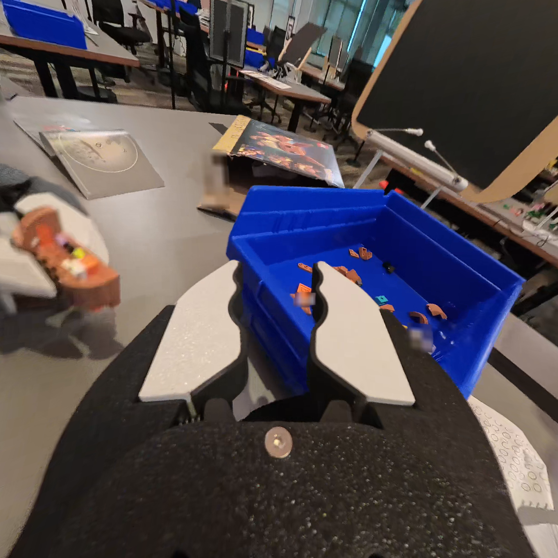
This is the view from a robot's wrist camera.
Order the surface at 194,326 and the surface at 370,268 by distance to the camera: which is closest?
The surface at 194,326.
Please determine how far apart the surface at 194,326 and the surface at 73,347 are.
0.225 metres.
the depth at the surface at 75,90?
1.413 metres.
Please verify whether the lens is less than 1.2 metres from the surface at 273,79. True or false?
False.
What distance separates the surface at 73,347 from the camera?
0.225 metres.
